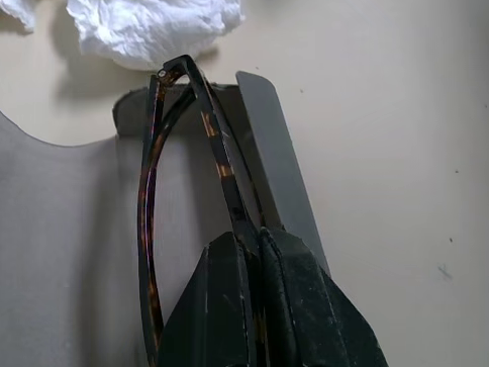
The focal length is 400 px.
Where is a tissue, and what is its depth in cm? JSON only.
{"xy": [141, 15], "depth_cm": 15.0}
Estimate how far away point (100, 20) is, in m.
0.146
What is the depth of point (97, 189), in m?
0.139
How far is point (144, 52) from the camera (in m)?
0.152
